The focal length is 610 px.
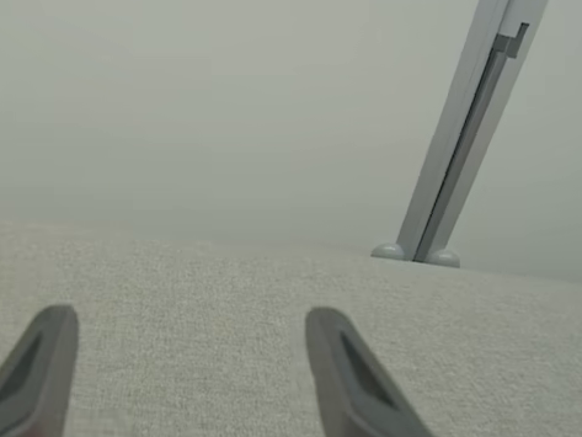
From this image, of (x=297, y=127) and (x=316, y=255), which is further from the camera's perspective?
(x=297, y=127)

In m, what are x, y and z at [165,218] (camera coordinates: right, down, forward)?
(-0.151, 0.000, 0.717)

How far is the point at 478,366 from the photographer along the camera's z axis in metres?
0.32

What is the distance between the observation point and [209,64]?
65.0 centimetres

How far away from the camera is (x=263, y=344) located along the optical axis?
0.30 meters

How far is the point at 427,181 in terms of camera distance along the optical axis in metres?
0.74

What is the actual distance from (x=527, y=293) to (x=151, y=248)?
0.25m

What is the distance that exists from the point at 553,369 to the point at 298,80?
1.389 ft

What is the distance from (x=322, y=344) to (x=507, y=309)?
32.8 cm

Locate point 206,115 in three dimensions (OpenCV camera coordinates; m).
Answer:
(-0.094, -0.113, 0.673)

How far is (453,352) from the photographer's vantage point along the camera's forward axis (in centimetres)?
33.3

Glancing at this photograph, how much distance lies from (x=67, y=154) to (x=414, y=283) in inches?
17.43

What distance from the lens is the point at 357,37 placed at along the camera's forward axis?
2.153 feet

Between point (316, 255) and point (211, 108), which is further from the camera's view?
point (211, 108)

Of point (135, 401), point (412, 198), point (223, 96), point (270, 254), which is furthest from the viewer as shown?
point (412, 198)

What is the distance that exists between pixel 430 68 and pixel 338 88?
95mm

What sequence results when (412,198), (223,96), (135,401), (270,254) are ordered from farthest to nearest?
(412,198)
(223,96)
(270,254)
(135,401)

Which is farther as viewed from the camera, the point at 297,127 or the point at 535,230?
the point at 535,230

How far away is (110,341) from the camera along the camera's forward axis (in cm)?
28.0

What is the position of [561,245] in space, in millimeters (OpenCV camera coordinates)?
(329, 36, 792)

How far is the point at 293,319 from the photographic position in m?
0.33

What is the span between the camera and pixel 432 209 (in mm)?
760

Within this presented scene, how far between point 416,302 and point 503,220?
432mm
